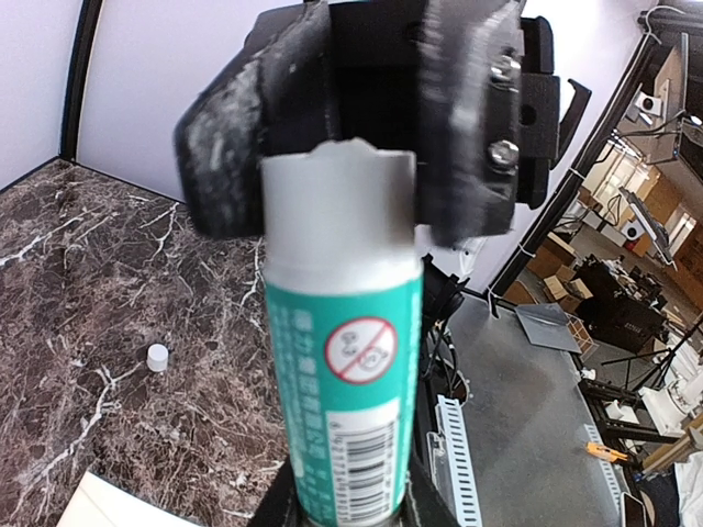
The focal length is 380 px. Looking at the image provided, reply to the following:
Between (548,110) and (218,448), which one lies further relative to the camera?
(218,448)

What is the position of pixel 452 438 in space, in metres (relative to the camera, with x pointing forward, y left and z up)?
(0.468, -0.151, -0.239)

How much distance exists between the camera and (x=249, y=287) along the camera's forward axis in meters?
0.56

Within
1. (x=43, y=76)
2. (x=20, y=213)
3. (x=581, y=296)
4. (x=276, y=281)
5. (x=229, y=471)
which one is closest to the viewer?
(x=276, y=281)

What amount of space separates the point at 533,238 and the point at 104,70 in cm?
95.6

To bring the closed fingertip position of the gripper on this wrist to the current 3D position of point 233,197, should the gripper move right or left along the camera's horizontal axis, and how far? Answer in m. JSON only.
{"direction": "left", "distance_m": 0.017}

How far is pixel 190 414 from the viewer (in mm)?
357

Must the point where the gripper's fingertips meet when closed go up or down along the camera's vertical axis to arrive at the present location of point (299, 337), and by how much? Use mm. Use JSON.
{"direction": "up", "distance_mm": 44}

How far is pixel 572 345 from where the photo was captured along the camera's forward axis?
828 millimetres

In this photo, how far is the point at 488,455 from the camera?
1.526ft

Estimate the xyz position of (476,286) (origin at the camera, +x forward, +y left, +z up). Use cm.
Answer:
(82.7, -30.6, -4.8)

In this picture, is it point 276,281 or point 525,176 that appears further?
point 525,176

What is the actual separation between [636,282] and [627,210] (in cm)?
335.1

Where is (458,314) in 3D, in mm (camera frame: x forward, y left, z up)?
(736, -235, -100)

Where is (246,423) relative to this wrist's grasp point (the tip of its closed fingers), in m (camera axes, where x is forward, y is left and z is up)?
(0.288, 0.107, -0.119)

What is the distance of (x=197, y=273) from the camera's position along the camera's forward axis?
1.743 feet

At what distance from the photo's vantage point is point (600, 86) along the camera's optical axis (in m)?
0.55

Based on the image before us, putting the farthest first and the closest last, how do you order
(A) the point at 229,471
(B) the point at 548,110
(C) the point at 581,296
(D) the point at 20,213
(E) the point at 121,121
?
(C) the point at 581,296 → (E) the point at 121,121 → (D) the point at 20,213 → (A) the point at 229,471 → (B) the point at 548,110

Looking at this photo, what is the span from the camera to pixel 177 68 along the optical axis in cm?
58.6

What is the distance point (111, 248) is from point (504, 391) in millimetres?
681

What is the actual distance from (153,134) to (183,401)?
541 millimetres

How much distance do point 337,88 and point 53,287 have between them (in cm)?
48.1

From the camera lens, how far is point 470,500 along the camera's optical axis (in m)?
0.39

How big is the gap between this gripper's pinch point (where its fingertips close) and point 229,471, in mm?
300

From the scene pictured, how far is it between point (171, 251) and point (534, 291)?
319.7cm

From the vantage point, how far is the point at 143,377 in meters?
0.36

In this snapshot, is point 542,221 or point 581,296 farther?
point 581,296
